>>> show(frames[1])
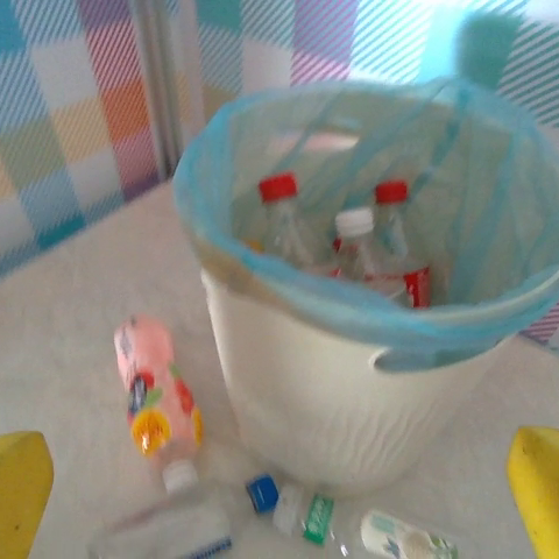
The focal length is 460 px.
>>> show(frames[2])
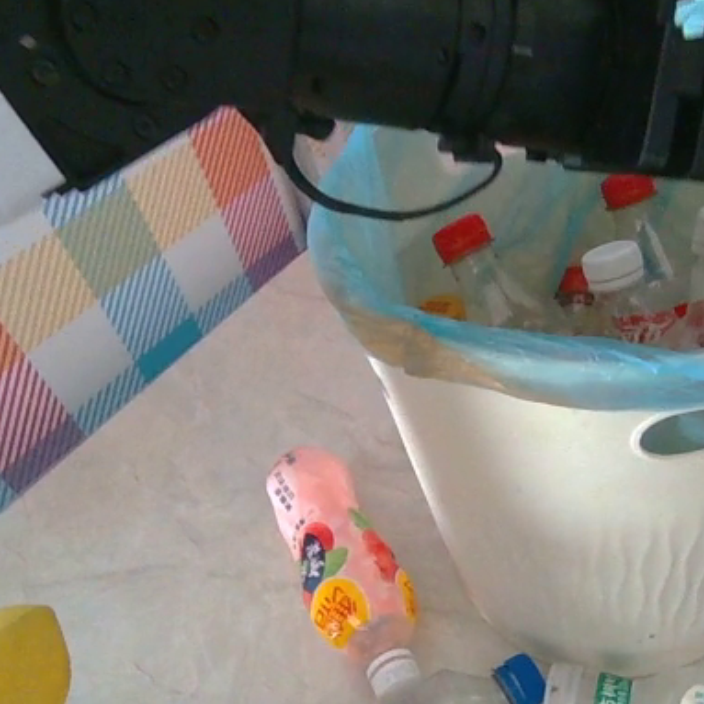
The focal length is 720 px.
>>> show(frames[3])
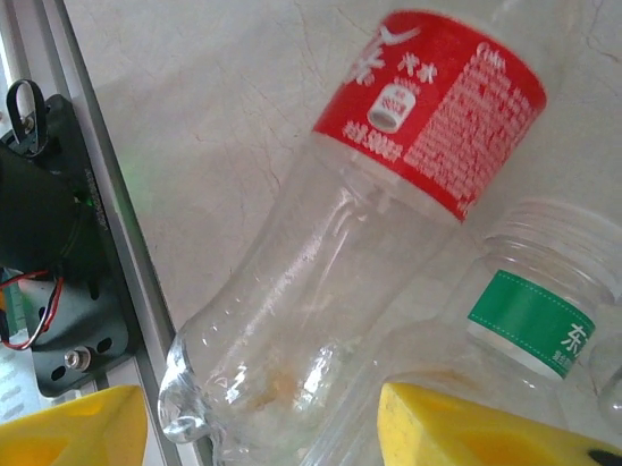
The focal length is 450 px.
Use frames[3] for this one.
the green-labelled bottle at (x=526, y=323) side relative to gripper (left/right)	right
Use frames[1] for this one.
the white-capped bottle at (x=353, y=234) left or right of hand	right
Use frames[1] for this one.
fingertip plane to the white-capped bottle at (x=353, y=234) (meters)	0.301
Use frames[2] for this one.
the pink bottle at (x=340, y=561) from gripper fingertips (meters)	0.395
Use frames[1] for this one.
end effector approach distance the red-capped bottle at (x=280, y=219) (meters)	0.280
